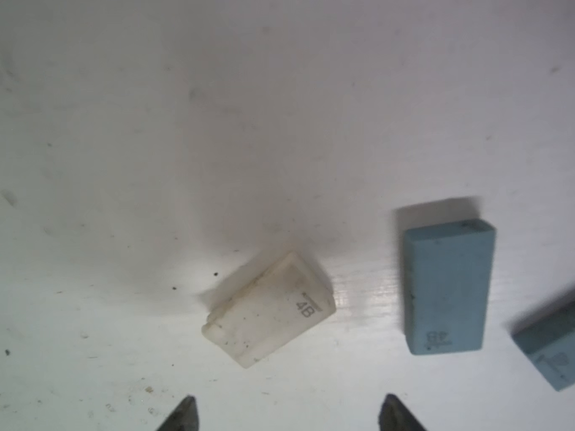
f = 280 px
At its longest, the off-white eraser seen at (286,301) measures roughly 45 mm.
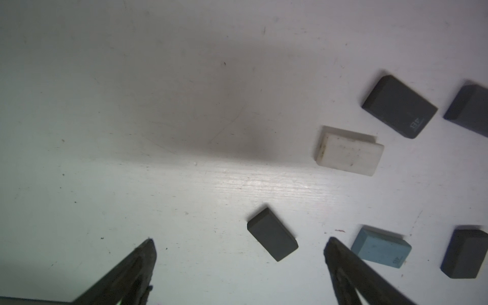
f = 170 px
At its longest, the black eraser seen at (394,103) measures roughly 46 mm.
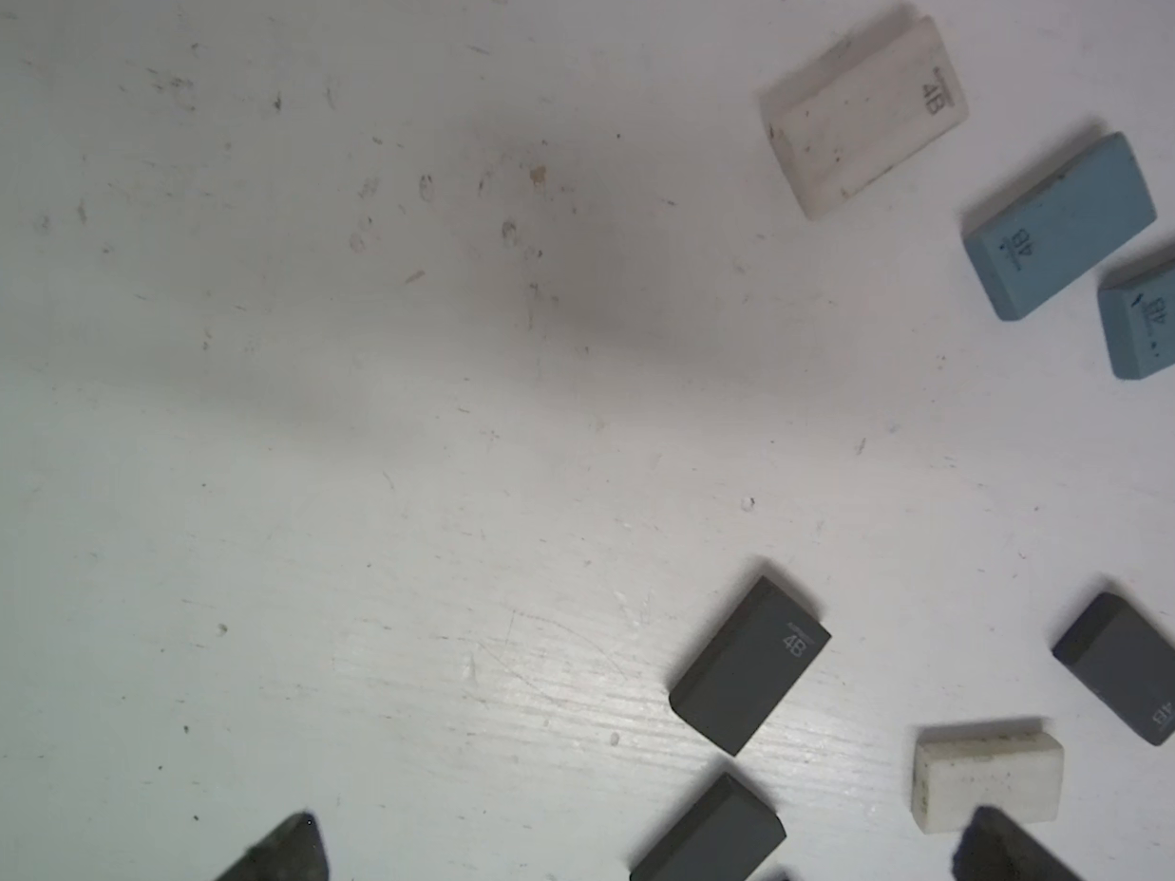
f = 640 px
At its longest, the dark eraser seen at (767,643) measures roughly 44 mm.
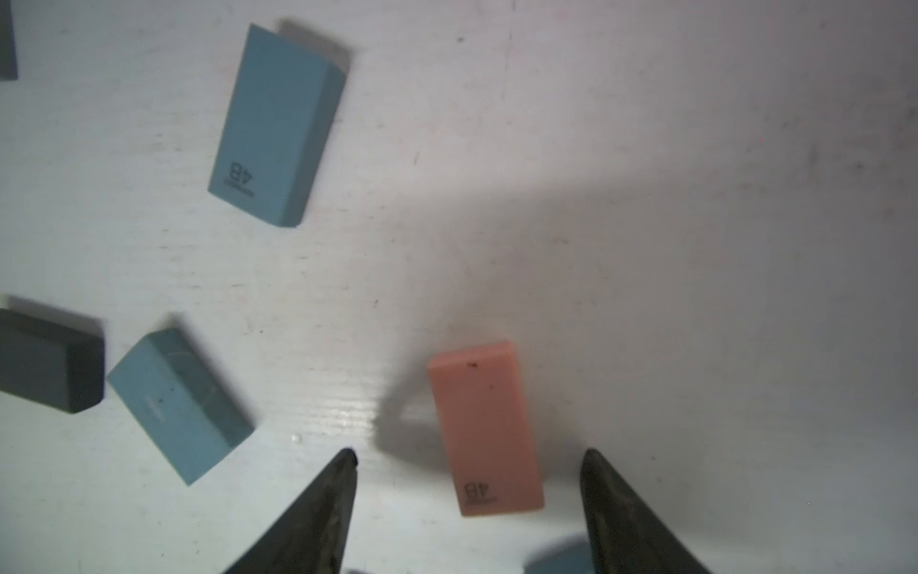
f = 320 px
At its longest, the pink eraser seen at (476,383) measures roughly 45 mm.
